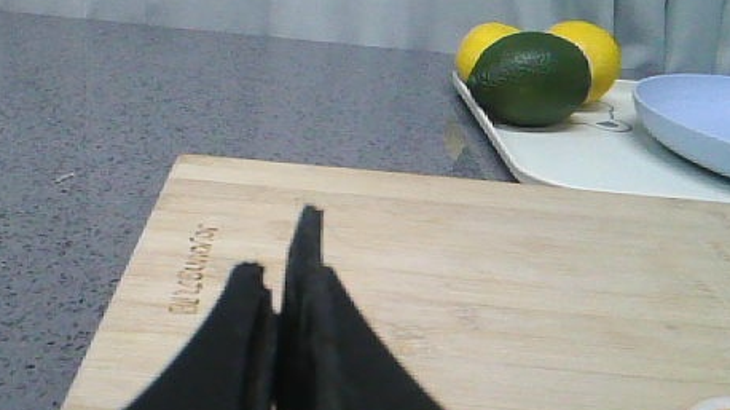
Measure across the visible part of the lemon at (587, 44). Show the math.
Actual size ≈ 5.9 cm
Endpoints: (575, 21), (610, 87)
Size in the image = √((610 − 575)² + (87 − 21)²) = 75 px
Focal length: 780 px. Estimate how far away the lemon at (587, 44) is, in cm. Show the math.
Distance = focal length × actual size / size in the image = 780 × 5.9 / 75 = 61.4 cm
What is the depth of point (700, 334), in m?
0.29
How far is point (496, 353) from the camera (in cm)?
26.5
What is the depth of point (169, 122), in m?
0.51
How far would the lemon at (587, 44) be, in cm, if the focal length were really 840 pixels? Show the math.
Distance = focal length × actual size / size in the image = 840 × 5.9 / 75 = 66.1 cm
